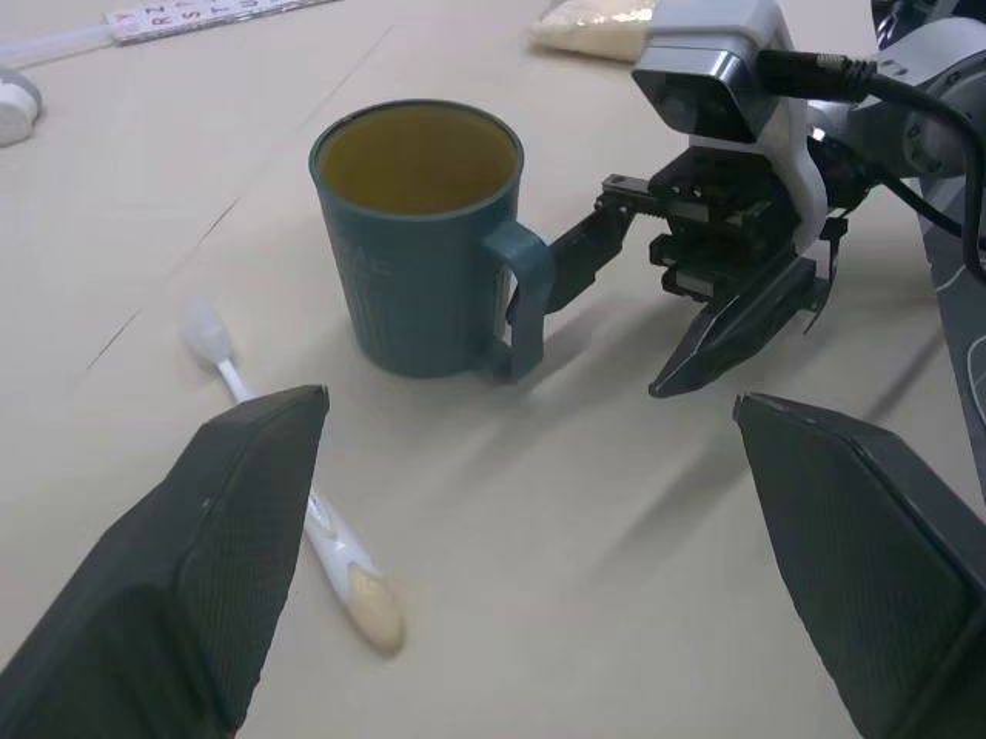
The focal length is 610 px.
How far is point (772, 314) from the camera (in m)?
0.229
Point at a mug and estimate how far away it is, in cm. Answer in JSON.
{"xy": [429, 222], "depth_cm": 21.0}
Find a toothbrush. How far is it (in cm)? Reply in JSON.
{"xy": [364, 593], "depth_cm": 21.2}
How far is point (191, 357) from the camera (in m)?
0.280
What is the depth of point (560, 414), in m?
0.262
